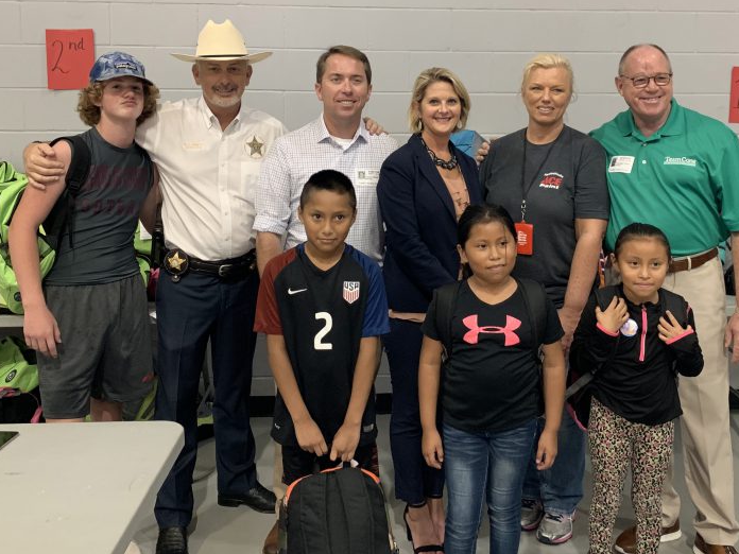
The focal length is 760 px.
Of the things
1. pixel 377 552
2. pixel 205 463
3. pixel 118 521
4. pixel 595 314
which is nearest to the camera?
pixel 118 521

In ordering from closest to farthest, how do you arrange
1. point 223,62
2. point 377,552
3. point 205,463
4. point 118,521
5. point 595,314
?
1. point 118,521
2. point 377,552
3. point 595,314
4. point 223,62
5. point 205,463

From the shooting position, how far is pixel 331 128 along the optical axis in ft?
8.13

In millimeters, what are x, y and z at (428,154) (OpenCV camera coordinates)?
(186, -384, 2384)

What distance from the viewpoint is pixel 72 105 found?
3.65 metres

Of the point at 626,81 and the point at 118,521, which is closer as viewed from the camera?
the point at 118,521

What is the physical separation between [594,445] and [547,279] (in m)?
0.52

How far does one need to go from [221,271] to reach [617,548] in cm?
162

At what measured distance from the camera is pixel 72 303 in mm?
2434

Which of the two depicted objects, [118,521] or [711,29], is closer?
[118,521]

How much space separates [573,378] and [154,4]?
253 cm

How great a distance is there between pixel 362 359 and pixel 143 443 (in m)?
0.66

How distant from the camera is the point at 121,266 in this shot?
2.50m

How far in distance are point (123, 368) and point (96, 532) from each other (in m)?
1.26

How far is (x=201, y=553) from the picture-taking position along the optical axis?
2684 millimetres

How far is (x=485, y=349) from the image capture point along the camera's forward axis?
2.04 metres

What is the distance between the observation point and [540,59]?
7.63 ft

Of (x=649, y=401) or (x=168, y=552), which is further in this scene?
(x=168, y=552)

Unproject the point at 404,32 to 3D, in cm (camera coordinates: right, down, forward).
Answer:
(16, -116, 360)

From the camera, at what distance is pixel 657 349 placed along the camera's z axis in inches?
82.9

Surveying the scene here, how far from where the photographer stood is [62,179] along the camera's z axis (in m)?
2.34

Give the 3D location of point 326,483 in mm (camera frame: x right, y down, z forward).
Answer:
(-97, 471, 1763)

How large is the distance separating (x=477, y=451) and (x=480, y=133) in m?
2.01
